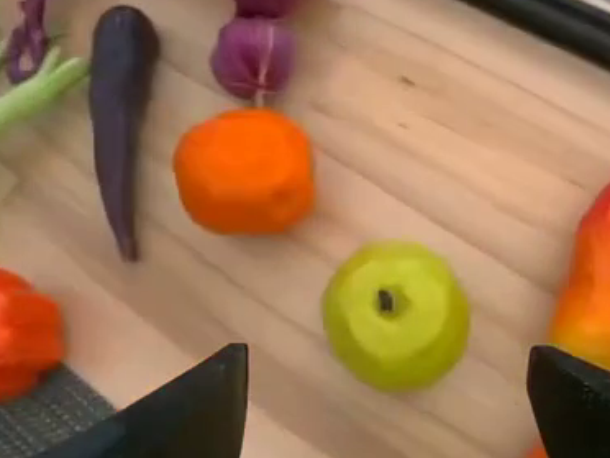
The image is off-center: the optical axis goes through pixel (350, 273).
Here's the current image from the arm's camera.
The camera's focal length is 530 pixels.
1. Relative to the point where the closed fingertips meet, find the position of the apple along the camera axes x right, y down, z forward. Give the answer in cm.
[1.3, -0.2, 12.7]
